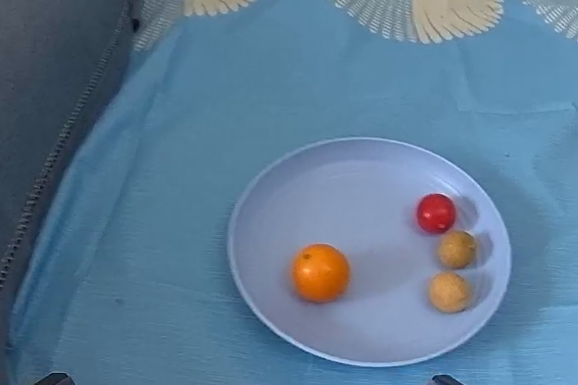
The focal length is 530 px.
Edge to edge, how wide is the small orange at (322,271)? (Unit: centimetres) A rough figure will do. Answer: 4 centimetres
